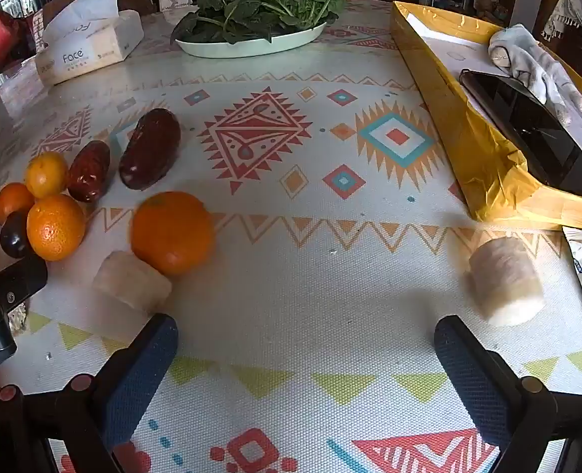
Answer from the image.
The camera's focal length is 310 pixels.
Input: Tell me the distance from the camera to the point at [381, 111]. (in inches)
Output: 7.8 inches.
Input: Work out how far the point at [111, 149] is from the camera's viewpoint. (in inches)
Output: 7.4 inches.
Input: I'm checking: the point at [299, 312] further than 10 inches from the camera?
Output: Nope.
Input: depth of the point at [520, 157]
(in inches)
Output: 4.1 inches.
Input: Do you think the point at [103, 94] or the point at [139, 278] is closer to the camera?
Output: The point at [139, 278].
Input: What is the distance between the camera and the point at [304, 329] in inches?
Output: 4.5 inches.
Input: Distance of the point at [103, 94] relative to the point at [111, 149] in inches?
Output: 4.6 inches.
